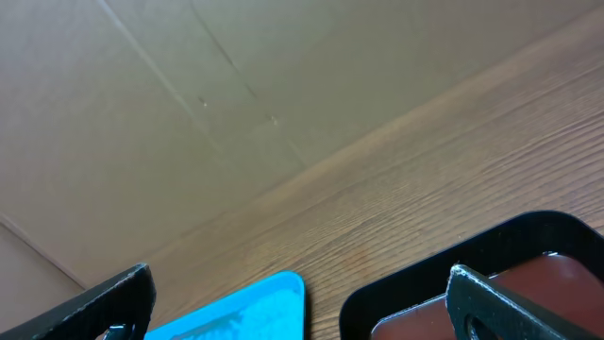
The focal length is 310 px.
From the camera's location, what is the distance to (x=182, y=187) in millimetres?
728

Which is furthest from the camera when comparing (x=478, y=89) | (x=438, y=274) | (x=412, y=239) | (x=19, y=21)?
(x=19, y=21)

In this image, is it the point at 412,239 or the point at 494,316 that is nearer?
the point at 494,316

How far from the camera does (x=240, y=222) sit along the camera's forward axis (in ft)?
2.125

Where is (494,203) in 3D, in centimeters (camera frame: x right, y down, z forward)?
(19.6, 3.5, 30.6)

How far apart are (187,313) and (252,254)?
0.443 ft

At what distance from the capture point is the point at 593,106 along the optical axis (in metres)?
0.330

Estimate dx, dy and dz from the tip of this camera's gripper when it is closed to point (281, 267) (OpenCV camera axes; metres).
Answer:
(-0.025, 0.105, 0.337)

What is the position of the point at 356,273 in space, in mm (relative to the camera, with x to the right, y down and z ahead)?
(64, 117, 342)

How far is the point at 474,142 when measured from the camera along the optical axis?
40.2 cm

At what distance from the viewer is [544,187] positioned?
287mm

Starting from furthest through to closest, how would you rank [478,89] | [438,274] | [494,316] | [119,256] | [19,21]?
[119,256] → [19,21] → [478,89] → [438,274] → [494,316]

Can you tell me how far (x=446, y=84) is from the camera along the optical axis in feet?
1.838

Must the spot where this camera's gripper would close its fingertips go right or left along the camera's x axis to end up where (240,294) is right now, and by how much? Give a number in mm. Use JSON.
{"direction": "left", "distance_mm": 81}

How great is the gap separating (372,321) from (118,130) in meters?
0.659

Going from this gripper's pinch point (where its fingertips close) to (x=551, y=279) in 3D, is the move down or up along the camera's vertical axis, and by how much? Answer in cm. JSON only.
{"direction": "down", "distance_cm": 4.5}

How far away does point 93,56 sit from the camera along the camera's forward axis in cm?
60.7

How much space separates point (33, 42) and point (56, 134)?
0.198m

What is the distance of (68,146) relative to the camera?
71.1 centimetres

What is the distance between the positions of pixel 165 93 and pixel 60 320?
0.635 metres

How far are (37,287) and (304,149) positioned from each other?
0.911m

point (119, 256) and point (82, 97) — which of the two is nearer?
point (82, 97)

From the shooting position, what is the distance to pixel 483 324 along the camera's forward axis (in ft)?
0.249

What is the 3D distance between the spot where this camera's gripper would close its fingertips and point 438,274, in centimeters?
20.3

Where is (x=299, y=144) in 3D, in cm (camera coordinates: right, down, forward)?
(0.1, -5.0, 64.6)

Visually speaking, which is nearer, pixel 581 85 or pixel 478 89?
pixel 581 85

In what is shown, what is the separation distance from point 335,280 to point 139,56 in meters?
0.557
